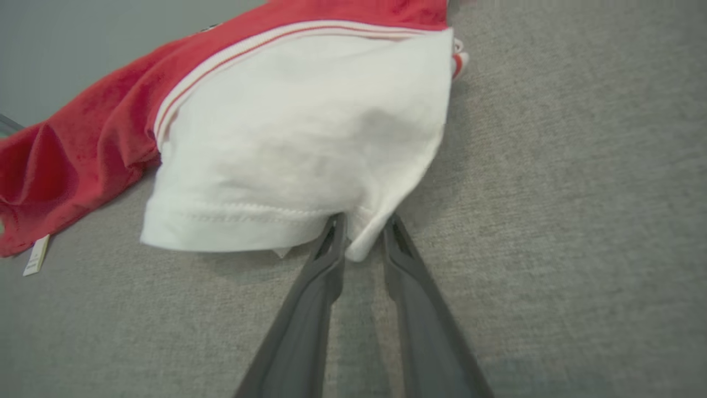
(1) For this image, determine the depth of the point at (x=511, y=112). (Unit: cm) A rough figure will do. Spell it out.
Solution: eleven centimetres
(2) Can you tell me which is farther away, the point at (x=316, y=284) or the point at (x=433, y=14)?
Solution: the point at (x=433, y=14)
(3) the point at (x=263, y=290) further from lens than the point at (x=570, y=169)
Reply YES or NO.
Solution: YES
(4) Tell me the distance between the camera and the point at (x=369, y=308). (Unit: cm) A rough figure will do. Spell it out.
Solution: ten centimetres
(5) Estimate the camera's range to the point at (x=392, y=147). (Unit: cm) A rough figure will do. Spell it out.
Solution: nine centimetres
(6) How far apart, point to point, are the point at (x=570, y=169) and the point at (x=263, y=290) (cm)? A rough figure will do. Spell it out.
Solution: twelve centimetres
